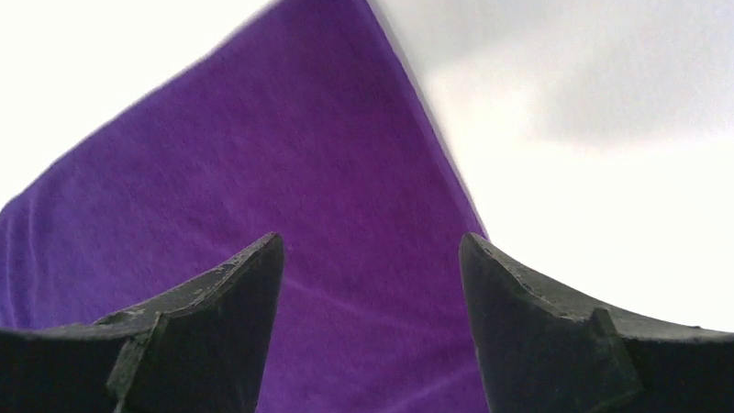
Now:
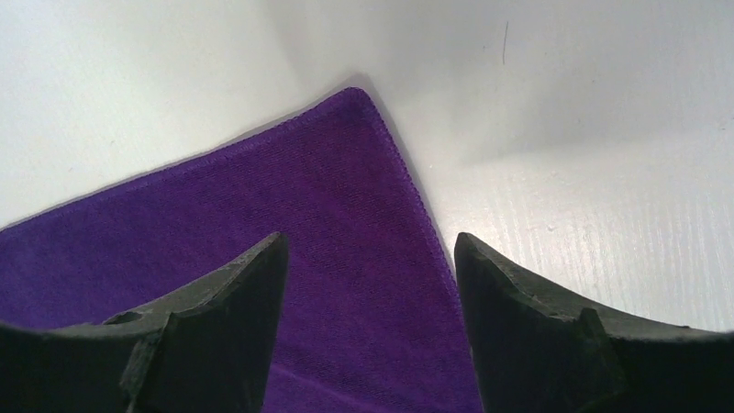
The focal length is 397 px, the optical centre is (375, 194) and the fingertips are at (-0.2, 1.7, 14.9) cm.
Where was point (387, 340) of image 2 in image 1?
[387, 238]
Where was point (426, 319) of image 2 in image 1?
[422, 208]
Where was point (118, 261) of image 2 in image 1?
[142, 181]
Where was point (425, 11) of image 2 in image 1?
out of view
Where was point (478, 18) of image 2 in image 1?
out of view
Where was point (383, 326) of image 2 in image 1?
[380, 220]
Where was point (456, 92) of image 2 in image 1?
out of view
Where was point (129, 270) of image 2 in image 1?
[150, 189]
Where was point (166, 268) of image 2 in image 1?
[179, 182]
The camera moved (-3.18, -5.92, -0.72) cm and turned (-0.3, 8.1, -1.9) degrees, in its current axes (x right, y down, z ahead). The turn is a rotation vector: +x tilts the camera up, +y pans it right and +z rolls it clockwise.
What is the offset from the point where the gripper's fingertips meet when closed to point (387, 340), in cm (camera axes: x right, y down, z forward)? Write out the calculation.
Same point in image 1: (387, 238)
Lens distortion: small
Without the rotation = (387, 238) rotated by (0.3, -8.1, 1.9) degrees = (329, 236)
Parallax in y = 236 - 340 = -104 px
Pixels from centre = 236 - 194 = 42 px
Depth = (focal length * move down - pixels from centre * move ahead) / parallax = (397 * (-5.92) - 42 * (-0.72)) / (-104) = (-2350.24 - (-30.24)) / (-104) = -2320 / (-104) = 22.3 cm
Right of the camera = (x - centre x) * depth / focal length = (387 - 375) * 22.3 / 397 = 0.7 cm
Down from the camera = (y - centre y) * depth / focal length = (340 - 194) * 22.3 / 397 = 8.2 cm
Offset = (right, down, depth) - fingertips = (0.7, 8.2, 22.3) - (-0.2, 1.7, 14.9) = (0.9, 6.5, 7.4) cm
If I closed now, would that point be between the fingertips? no
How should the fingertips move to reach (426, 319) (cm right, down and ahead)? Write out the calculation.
Same point in image 1: (422, 208)
Lens distortion: small
Without the rotation = (422, 208) rotated by (0.3, -8.1, 1.9) degrees = (365, 206)
Parallax in y = 206 - 319 = -113 px
Pixels from centre = 206 - 194 = 12 px
Depth = (focal length * move down - pixels from centre * move ahead) / parallax = (397 * (-5.92) - 12 * (-0.72)) / (-113) = (-2350.24 - (-8.64)) / (-113) = -2341.6 / (-113) = 20.7 cm
Right of the camera = (x - centre x) * depth / focal length = (426 - 375) * 20.7 / 397 = 2.7 cm
Down from the camera = (y - centre y) * depth / focal length = (319 - 194) * 20.7 / 397 = 6.5 cm
Offset = (right, down, depth) - fingertips = (2.7, 6.5, 20.7) - (-0.2, 1.7, 14.9) = (2.9, 4.8, 5.8) cm
If I closed now, would that point be between the fingertips? no
